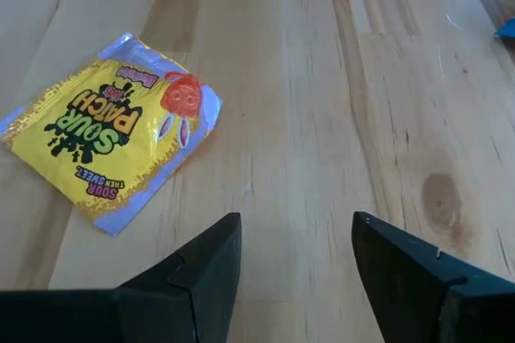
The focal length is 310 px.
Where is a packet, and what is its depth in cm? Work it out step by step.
Location: (109, 130)
Edges: (52, 183), (164, 56)
Span in pixels = sqrt((164 - 52)^2 + (183 - 56)^2) = 169 px
Real span ≈ 7.2 cm
Distance from the camera = focal length * real span / span in pixels = 310 * 7.2 / 169 = 13.2 cm
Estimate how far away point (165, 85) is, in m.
0.132
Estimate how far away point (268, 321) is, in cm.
10.8
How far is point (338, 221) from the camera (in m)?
0.127
